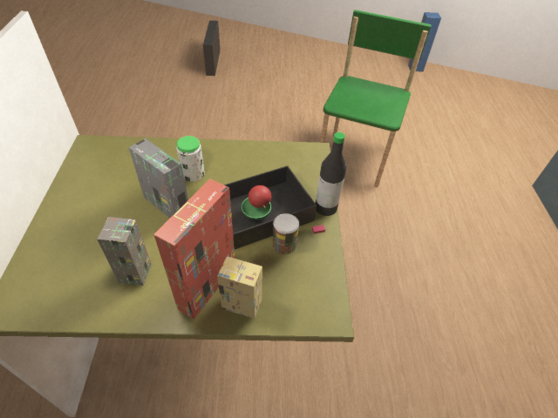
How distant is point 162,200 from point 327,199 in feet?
1.676

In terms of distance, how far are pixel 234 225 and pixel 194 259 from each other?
36.2cm

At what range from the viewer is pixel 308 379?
1.704 m

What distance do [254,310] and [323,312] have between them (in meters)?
0.192

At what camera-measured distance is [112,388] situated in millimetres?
1647

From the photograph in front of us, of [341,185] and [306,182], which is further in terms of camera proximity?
[306,182]

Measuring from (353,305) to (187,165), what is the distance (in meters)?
1.099

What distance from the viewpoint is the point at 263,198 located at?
1233mm

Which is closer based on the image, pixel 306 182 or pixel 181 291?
pixel 181 291

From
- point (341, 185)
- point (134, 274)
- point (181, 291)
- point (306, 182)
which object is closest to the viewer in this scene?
point (181, 291)

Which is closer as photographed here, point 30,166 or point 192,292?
point 192,292

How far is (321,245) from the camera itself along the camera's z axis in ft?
4.039

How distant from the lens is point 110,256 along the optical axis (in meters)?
1.017

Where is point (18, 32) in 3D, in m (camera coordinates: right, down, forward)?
(-0.756, -0.513, 1.161)

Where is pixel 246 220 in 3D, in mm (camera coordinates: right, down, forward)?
(-105, 38, 1280)

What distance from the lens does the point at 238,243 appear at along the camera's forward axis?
1.193 metres

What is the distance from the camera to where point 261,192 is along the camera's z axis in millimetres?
1231

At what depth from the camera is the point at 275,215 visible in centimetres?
129.9

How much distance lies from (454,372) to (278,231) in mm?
1186

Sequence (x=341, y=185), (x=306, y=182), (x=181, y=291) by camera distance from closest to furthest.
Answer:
(x=181, y=291)
(x=341, y=185)
(x=306, y=182)

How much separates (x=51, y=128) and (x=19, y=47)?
27.2cm

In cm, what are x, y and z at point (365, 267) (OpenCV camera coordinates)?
(45.4, 30.8, 209.1)

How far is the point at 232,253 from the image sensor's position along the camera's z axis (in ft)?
3.629
